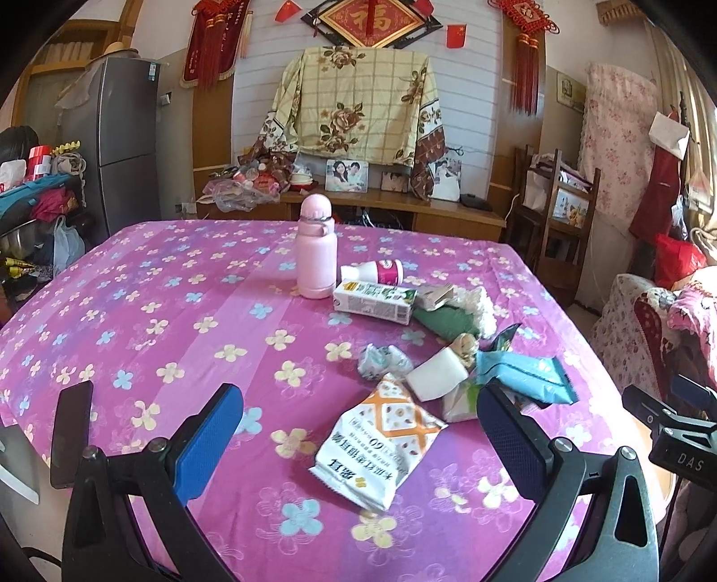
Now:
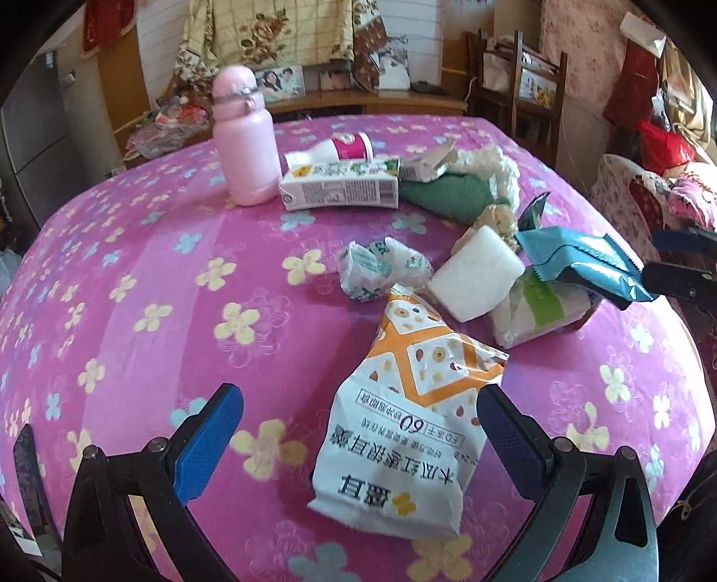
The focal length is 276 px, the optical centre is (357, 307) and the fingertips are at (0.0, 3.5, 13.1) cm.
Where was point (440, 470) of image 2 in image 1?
[385, 472]
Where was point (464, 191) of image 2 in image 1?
[453, 320]
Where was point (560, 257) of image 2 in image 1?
[494, 371]
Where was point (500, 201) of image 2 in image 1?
[473, 330]
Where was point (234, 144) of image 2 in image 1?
[307, 254]
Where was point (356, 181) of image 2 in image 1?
[383, 302]
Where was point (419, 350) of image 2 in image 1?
[389, 407]
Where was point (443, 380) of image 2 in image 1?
[399, 426]
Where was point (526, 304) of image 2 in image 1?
[466, 397]
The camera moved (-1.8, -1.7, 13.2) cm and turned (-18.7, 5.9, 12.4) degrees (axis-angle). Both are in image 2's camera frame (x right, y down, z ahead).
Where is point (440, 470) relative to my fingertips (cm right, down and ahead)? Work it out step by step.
Match in image 1: (385, 472)
Lens distortion: noticeable, but triangulation still works here
Corrected for the turn = (385, 472) rotated by (18.7, -5.9, -12.4) degrees = (376, 361)
Disparity in y = 361 − 470 = -109 px
Pixels from centre = 361 − 307 = 54 px
Depth = (focal length × move down − pixels from centre × move ahead) ÷ disparity = (276 × (-1.7) − 54 × 13.2) ÷ (-109) = (-469.2 − 712.8) ÷ (-109) = -1182 ÷ (-109) = 10.8 cm
Right of the camera ≈ 3.9 cm
Down from the camera ≈ 7.6 cm
Offset = (right, down, depth) − fingertips = (3.9, 7.6, 10.8) − (0.0, 3.5, 13.1) = (3.9, 4.1, -2.3) cm
Between the fingers? no
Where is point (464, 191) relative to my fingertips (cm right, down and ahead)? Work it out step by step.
Match in image 1: (453, 320)
Lens distortion: too large to triangulate
Estimated depth ≈ 22.7 cm
Right of the camera ≈ 10.0 cm
Down from the camera ≈ -10.8 cm
Offset = (right, down, depth) − fingertips = (10.0, -10.8, 22.7) − (0.0, 3.5, 13.1) = (10.0, -14.3, 9.6) cm
Between the fingers? no
